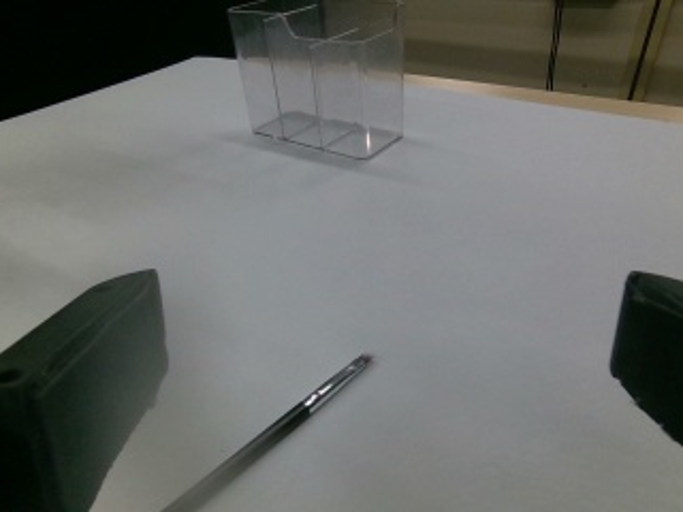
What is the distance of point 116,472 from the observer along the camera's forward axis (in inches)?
6.56

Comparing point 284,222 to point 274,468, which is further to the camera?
point 284,222

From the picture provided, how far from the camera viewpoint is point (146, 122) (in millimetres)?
460

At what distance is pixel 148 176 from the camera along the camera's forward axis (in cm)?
36.2

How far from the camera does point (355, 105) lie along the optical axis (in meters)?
0.325

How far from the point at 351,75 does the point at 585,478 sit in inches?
10.46

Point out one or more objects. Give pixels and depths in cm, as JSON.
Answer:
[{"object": "organizer", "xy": [325, 82], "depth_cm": 32.9}, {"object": "thin brush", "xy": [267, 438], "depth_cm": 17.1}]

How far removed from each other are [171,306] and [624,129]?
13.99 inches

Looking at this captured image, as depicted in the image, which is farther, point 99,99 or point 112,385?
point 99,99

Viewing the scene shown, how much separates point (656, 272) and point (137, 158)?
37.7 centimetres

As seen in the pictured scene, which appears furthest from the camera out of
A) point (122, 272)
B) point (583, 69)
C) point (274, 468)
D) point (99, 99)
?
point (583, 69)

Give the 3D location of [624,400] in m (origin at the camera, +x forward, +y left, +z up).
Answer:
(0.171, -0.105, -0.054)

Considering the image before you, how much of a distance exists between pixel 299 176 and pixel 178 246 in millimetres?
105

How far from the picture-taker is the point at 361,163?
0.349m

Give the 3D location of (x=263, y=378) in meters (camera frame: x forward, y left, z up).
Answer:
(0.195, 0.033, -0.051)

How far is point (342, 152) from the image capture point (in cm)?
35.8

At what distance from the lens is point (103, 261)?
10.80 inches

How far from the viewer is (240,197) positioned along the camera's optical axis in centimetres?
32.2
